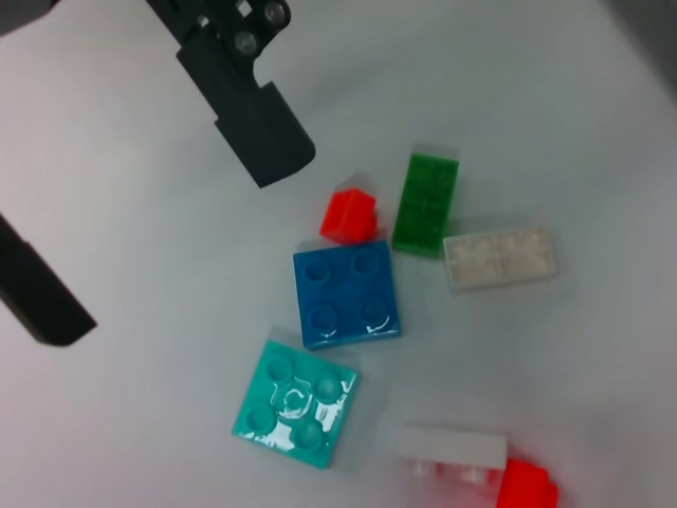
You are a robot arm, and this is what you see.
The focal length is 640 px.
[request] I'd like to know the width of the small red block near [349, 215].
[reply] Probably around 1.8 centimetres.
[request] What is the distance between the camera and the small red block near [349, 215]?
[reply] 20.6 centimetres from the camera.
